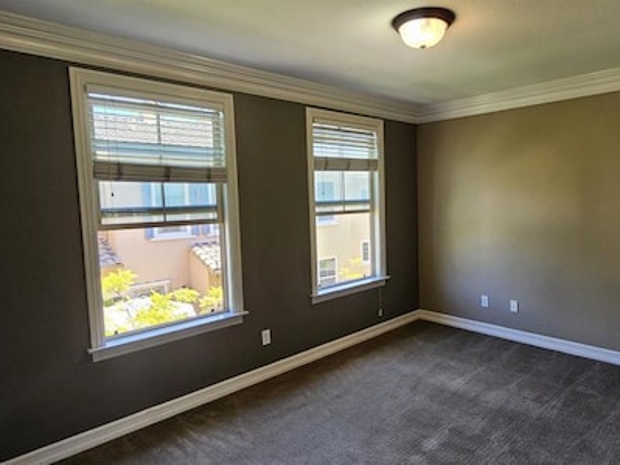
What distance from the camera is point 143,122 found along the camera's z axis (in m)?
2.95

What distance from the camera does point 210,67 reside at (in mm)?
3124

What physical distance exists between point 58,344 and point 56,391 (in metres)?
0.27

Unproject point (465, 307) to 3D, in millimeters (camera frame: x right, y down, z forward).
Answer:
(1691, 807, 4505)

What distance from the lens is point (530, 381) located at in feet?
10.5

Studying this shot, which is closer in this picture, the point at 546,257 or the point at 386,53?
the point at 386,53

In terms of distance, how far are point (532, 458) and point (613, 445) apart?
52cm

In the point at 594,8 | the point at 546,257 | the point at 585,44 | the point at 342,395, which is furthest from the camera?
the point at 546,257

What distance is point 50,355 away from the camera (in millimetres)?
2683

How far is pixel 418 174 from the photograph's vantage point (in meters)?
4.84

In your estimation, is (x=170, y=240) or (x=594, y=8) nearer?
(x=594, y=8)

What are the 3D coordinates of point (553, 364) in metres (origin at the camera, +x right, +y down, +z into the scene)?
(2.10, 1.14, 3.49)

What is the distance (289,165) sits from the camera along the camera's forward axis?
369 centimetres

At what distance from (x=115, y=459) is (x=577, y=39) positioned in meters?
3.77

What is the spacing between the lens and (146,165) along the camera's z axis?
2949mm

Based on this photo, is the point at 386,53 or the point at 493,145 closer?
the point at 386,53

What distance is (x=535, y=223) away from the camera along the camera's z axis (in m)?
3.84

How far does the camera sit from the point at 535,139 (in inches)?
148

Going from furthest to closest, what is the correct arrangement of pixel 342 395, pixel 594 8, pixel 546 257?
1. pixel 546 257
2. pixel 342 395
3. pixel 594 8

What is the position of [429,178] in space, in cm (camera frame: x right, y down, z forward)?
(136, -61, 473)

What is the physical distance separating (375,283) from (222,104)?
231 cm

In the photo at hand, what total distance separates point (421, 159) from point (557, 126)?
1494mm

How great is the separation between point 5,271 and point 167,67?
153 cm
